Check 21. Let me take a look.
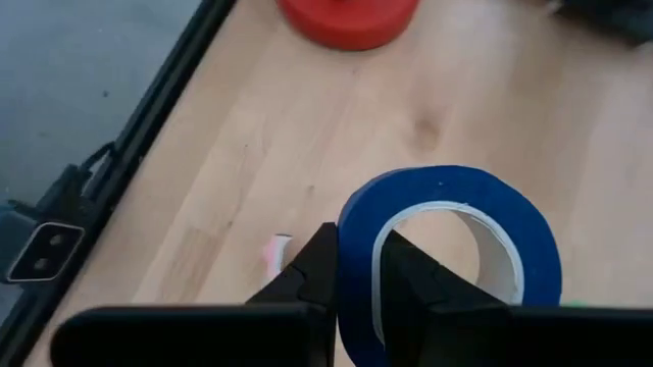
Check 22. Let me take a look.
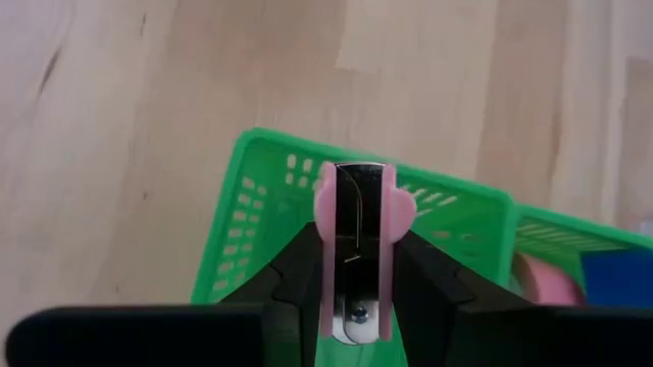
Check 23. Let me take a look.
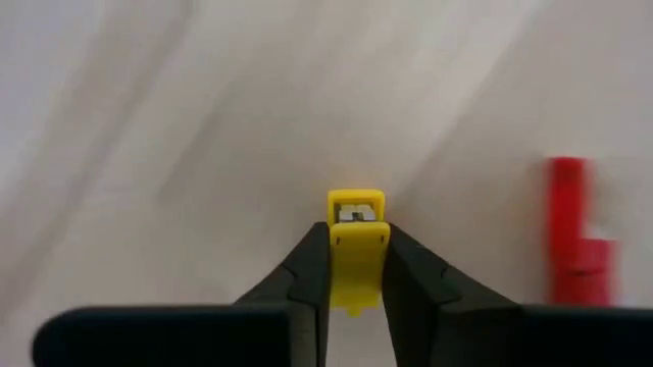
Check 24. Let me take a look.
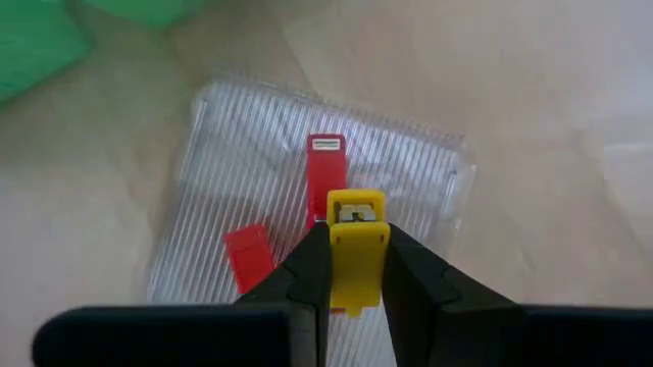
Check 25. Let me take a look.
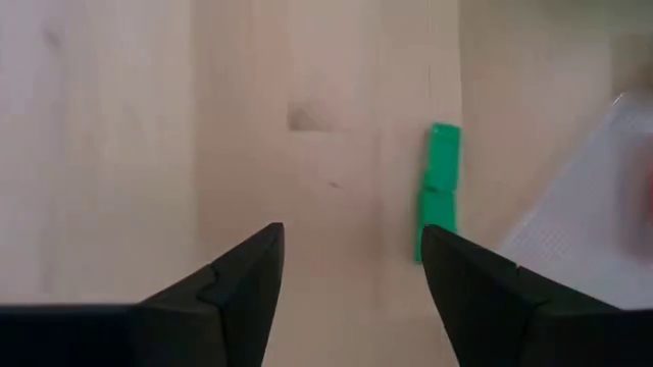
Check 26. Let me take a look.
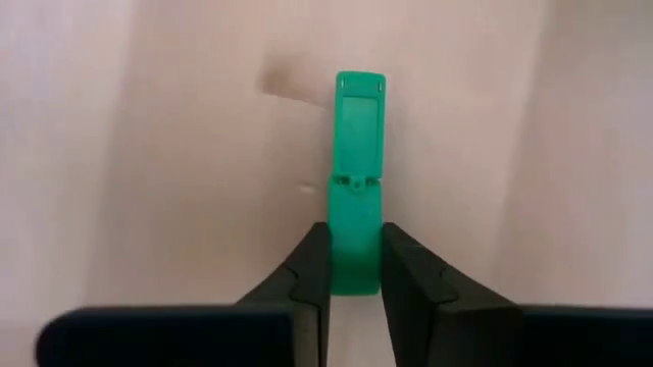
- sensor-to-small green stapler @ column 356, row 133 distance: 10 centimetres
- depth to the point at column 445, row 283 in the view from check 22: 7 centimetres
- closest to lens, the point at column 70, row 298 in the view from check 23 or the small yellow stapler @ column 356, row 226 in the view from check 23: the small yellow stapler @ column 356, row 226 in the view from check 23
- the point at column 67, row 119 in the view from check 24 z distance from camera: 14 centimetres
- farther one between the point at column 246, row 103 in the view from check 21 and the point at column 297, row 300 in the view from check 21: the point at column 246, row 103 in the view from check 21
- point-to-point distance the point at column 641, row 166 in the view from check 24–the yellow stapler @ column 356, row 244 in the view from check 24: 17 centimetres
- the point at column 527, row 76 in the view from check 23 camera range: 11 centimetres
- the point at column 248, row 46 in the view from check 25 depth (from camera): 17 centimetres
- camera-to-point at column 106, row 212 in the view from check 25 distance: 16 centimetres
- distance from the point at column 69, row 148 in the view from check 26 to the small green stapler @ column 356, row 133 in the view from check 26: 10 centimetres
